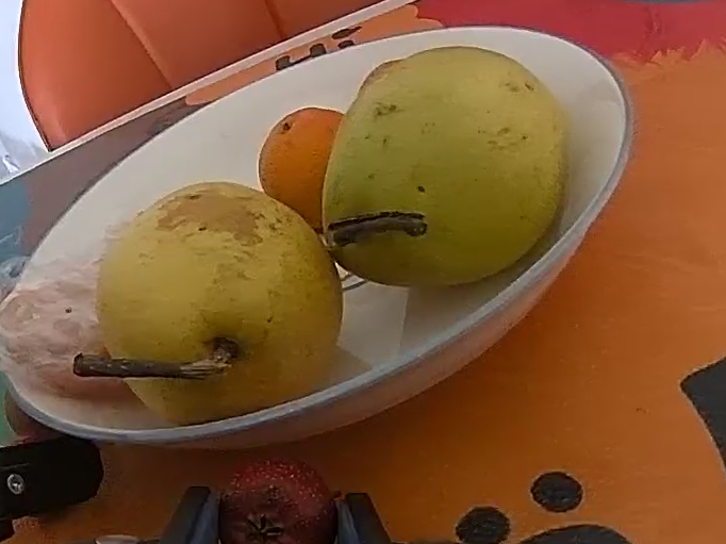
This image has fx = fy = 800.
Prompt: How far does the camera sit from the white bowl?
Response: approximately 15.2 cm

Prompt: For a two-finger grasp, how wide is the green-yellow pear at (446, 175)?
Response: approximately 6.0 cm

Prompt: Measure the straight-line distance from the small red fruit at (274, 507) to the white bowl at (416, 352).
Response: approximately 4.3 cm

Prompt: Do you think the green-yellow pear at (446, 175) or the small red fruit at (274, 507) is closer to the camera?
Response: the small red fruit

